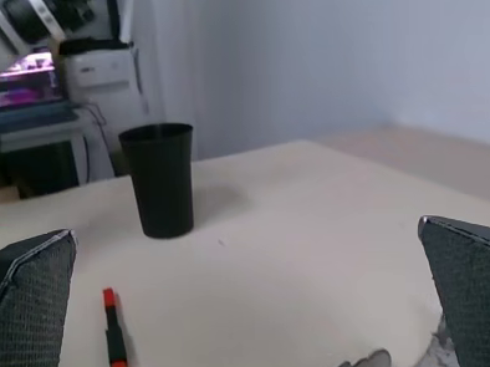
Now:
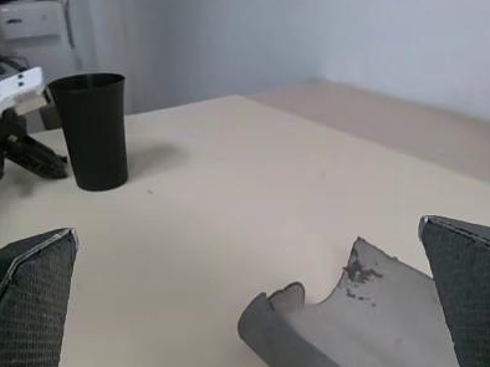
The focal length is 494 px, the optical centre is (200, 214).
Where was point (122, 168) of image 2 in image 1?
[188, 215]
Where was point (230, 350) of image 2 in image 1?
out of view
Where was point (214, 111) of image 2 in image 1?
[282, 157]
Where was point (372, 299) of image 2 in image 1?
out of view
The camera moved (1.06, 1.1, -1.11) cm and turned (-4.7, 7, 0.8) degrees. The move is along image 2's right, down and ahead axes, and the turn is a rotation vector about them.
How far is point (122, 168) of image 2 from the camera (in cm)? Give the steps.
In image 1: (188, 215)
Lens distortion: small
Corrected for the turn = (188, 215) rotated by (4.7, -7, -0.8) degrees = (127, 175)
Disparity in y = 175 − 168 = 7 px, too small to triangulate
Depth by eye ≈ 55.4 cm
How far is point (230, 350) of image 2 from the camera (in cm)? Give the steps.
In image 1: out of view, so can't triangulate
Depth by eye ≈ 31.8 cm
